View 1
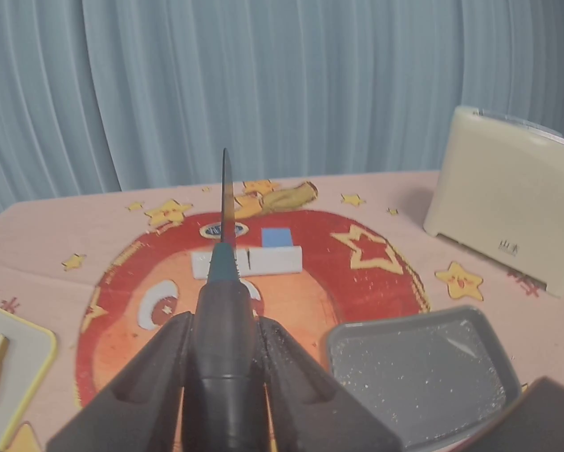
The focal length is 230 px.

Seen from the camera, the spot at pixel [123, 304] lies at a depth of 19.7 centimetres.
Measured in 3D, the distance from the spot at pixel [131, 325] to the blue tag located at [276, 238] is 19.5 centimetres.
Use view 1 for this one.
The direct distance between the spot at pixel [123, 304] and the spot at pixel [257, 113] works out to 80.2 centimetres.
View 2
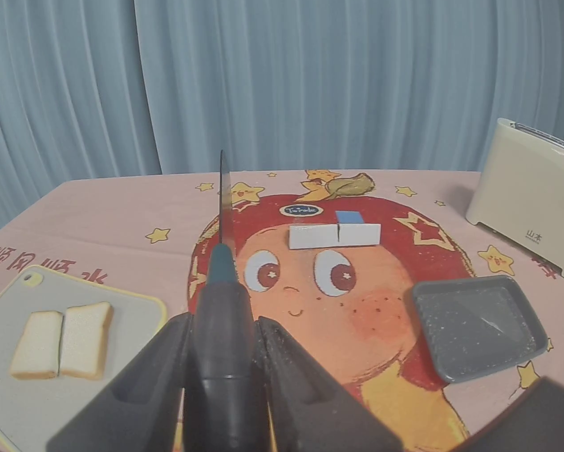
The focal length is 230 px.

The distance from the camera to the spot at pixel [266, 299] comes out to 23.0 centimetres.
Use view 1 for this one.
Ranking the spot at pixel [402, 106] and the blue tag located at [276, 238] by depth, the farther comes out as the spot at pixel [402, 106].
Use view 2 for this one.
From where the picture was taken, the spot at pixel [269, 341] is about 7.6 centimetres away.
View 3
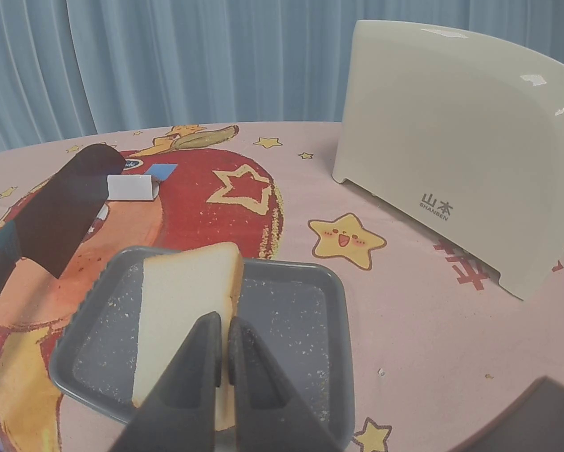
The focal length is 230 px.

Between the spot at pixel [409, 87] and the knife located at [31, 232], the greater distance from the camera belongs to the spot at pixel [409, 87].
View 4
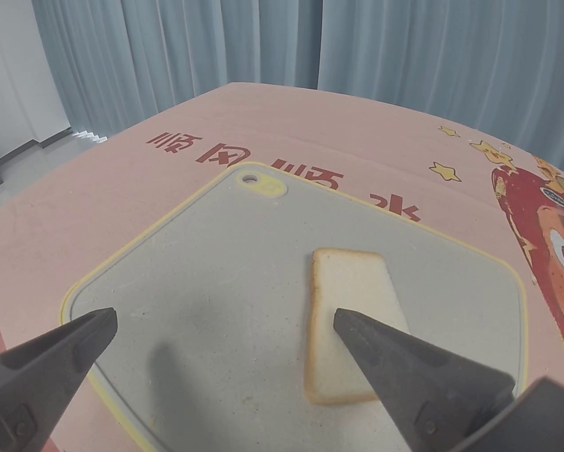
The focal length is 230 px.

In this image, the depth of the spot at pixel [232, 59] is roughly 90.6 centimetres.
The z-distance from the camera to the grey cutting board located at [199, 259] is 13.3 centimetres.
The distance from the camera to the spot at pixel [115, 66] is 112.6 centimetres.
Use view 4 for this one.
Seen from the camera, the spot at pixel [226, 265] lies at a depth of 13.3 centimetres.
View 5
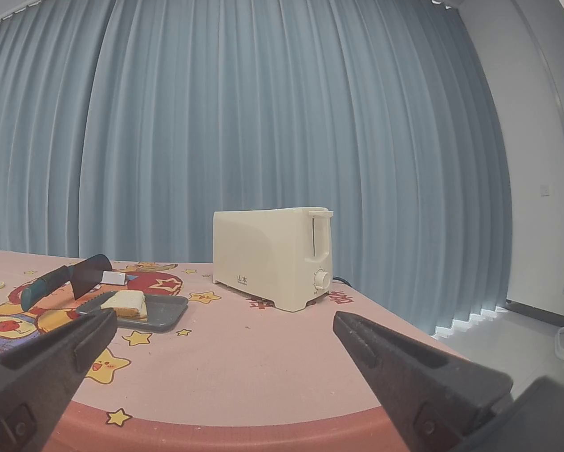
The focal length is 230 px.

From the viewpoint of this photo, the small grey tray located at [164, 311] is 30.8 centimetres away.
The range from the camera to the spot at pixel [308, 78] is 119.9 centimetres.
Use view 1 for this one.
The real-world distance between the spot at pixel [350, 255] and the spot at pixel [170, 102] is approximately 86.5 centimetres.
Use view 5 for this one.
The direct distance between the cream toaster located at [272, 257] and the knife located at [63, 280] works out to 33.8 centimetres.
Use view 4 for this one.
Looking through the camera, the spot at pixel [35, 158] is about 157.9 centimetres away.
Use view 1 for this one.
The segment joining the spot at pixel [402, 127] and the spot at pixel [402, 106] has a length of 9.3 centimetres.
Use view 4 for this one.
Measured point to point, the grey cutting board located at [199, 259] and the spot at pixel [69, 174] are 21.4 centimetres apart.
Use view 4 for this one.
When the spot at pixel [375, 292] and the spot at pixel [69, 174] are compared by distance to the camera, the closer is the spot at pixel [375, 292].
